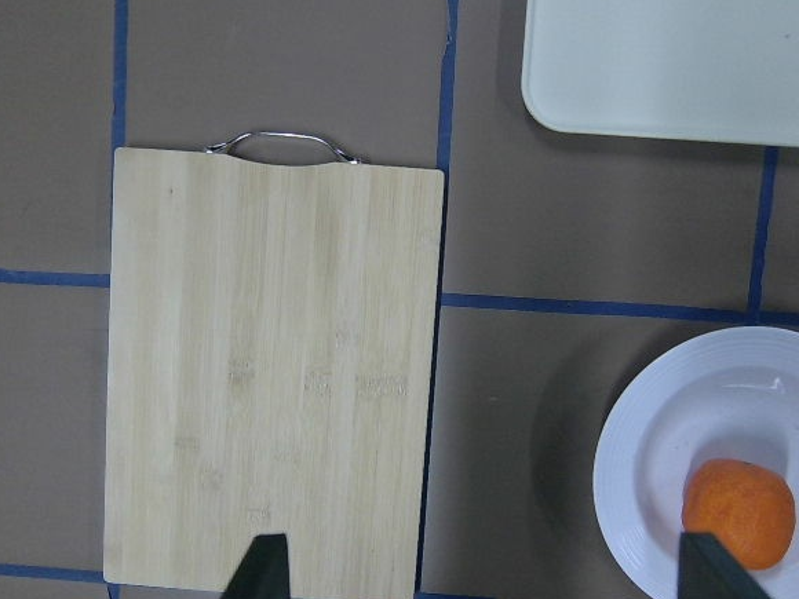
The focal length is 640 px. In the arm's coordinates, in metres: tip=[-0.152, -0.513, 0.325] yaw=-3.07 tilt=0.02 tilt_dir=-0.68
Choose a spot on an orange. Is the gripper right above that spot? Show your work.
Orange: at (737, 500)
Where the gripper would land: (450, 355)
Gap right in the picture ~ 0.194 m
Gap up in the picture ~ -0.092 m
Picture right, in the arm's axes = (cos(yaw), sin(yaw)) = (cos(-3.07), sin(-3.07)) = (-0.997, -0.072)
Picture up, in the arm's axes = (-sin(yaw), cos(yaw)) = (0.072, -0.997)
Move = gap right * picture right + gap up * picture up = 0.194 * (-0.997, -0.072) + (-0.092) * (0.072, -0.997) = (-0.200, 0.078) m
New position = tip + move = (-0.152, -0.513) + (-0.200, 0.078) = (-0.352, -0.435) m
Length of the move = sqrt((-0.200)**2 + 0.078**2) = 0.215 m
Lined up (within 0.02 m)? 0.215 >= 0.02, so no
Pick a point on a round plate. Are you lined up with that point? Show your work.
Round plate: at (769, 397)
Where the gripper would land: (450, 355)
Gap right in the picture ~ 0.239 m
Gap up in the picture ~ -0.031 m
Picture right, in the arm's axes = (cos(yaw), sin(yaw)) = (cos(-3.07), sin(-3.07)) = (-0.997, -0.072)
Picture up, in the arm's axes = (-sin(yaw), cos(yaw)) = (0.072, -0.997)
Move = gap right * picture right + gap up * picture up = 0.239 * (-0.997, -0.072) + (-0.031) * (0.072, -0.997) = (-0.241, 0.014) m
New position = tip + move = (-0.152, -0.513) + (-0.241, 0.014) = (-0.393, -0.499) m
Length of the move = sqrt((-0.241)**2 + 0.014**2) = 0.241 m
Lined up (within 0.02 m)? 0.241 >= 0.02, so no
